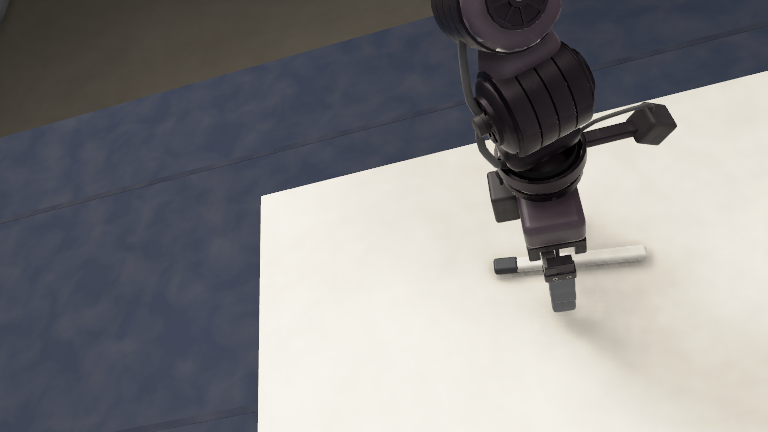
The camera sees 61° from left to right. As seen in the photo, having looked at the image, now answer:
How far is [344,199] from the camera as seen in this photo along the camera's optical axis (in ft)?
2.486

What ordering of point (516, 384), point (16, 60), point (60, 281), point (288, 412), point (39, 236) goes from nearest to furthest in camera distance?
point (516, 384) < point (288, 412) < point (60, 281) < point (39, 236) < point (16, 60)

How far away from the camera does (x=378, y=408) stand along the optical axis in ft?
2.007

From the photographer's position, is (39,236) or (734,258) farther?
(39,236)

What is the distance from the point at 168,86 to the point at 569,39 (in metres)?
1.672

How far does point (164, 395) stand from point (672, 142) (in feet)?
1.942

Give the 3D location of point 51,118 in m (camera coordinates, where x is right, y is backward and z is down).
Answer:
(-1.138, -2.244, -0.334)

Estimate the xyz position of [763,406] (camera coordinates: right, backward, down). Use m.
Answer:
(0.306, -0.529, 0.154)

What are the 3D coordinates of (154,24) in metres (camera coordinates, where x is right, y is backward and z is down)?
(-0.837, -2.391, -0.699)

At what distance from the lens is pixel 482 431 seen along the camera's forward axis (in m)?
0.576

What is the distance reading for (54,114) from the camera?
2252 millimetres

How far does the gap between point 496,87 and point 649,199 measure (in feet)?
0.992

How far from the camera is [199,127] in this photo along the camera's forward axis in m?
0.896

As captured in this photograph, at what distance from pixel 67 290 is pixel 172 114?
28.1 centimetres

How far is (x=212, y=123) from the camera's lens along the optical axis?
89.3cm

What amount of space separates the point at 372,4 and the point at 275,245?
1.558 meters

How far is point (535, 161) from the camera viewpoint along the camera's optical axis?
0.490m

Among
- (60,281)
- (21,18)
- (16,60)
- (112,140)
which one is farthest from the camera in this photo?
(21,18)

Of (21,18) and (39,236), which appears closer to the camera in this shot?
(39,236)

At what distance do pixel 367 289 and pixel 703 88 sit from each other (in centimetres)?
42.4

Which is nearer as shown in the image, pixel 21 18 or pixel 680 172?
pixel 680 172

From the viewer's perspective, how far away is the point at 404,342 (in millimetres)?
641

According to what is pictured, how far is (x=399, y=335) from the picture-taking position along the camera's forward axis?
646 millimetres
